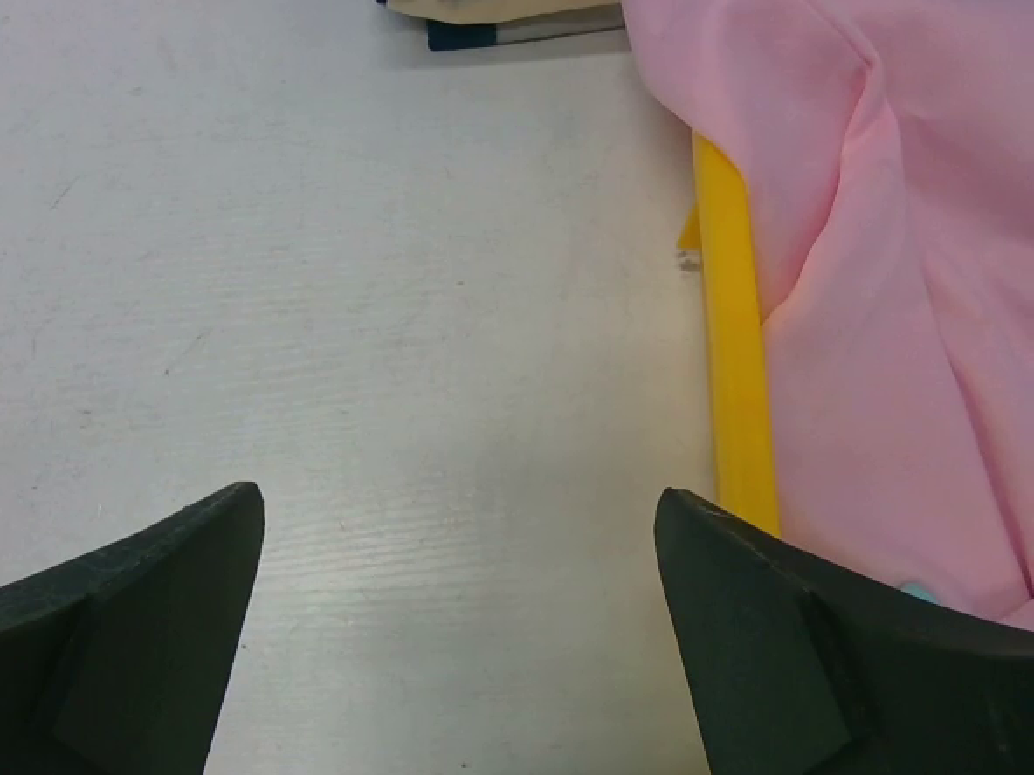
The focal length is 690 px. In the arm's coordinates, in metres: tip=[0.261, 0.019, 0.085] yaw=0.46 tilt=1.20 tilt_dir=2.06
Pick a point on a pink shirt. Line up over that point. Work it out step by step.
Pink shirt: pixel (895, 262)
Going straight down, the gripper lands at: (477, 557)
Gap right in the image ≈ 0.138 m
Gap up in the image ≈ 0.089 m
Image right, in the arm's axes = (cos(yaw), sin(yaw)) = (cos(0.46), sin(0.46)) = (0.896, 0.444)
Image up, in the arm's axes = (-sin(yaw), cos(yaw)) = (-0.444, 0.896)
Move = gap right × image right + gap up × image up = 0.138 × (0.896, 0.444) + 0.089 × (-0.444, 0.896) = (0.084, 0.141) m
Goal = tip + move = (0.261, 0.019) + (0.084, 0.141) = (0.345, 0.160) m
Distance to move = √(0.084² + 0.141²) = 0.164 m
Already lined up (within 0.02 m)? 0.164 ≥ 0.02, so no
